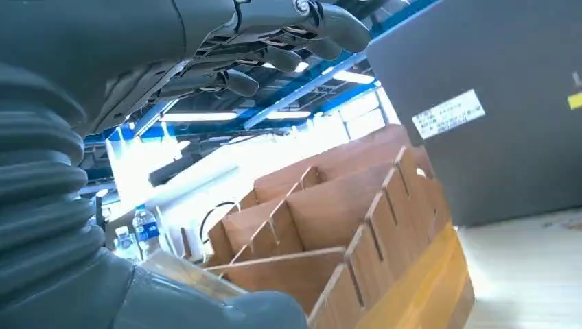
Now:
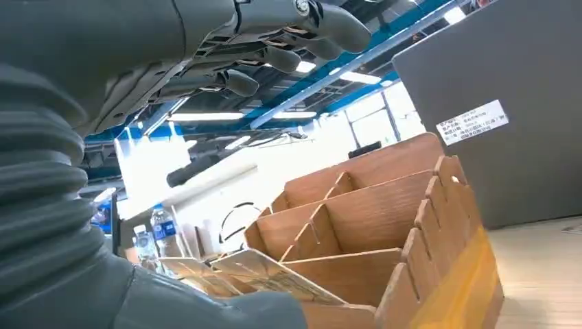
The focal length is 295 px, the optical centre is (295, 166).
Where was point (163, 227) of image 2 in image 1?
[145, 228]
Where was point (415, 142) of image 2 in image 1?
[381, 134]
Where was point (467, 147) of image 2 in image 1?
[443, 140]
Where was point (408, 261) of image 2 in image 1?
[351, 262]
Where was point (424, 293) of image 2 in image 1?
[371, 297]
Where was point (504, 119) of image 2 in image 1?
[480, 111]
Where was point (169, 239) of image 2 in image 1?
[152, 240]
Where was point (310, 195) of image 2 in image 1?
[279, 191]
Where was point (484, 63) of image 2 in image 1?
[458, 51]
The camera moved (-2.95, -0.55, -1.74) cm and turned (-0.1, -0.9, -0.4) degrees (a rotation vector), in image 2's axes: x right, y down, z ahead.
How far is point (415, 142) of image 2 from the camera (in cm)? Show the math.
Same point in image 1: (381, 134)
Lens distortion: small
Without the rotation = (381, 134) rotated by (0.1, 0.9, 0.4) degrees = (386, 134)
Parallax in x = 386 - 415 = -29 px
Pixels from centre = 386 - 295 = 91 px
Depth = (focal length * move right - pixels from centre * move ahead) / parallax = (295 * (-2.95) - 91 * (-1.74)) / (-29) = (-870.25 - (-158.34)) / (-29) = -711.91 / (-29) = 24.5 cm
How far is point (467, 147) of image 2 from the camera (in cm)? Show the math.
Same point in image 1: (443, 140)
Lens distortion: small
Without the rotation = (443, 140) rotated by (0.1, 0.9, 0.4) degrees = (449, 140)
Parallax in x = 449 - 467 = -18 px
Pixels from centre = 449 - 295 = 154 px
Depth = (focal length * move right - pixels from centre * move ahead) / parallax = (295 * (-2.95) - 154 * (-1.74)) / (-18) = (-870.25 - (-267.96)) / (-18) = -602.29 / (-18) = 33.5 cm
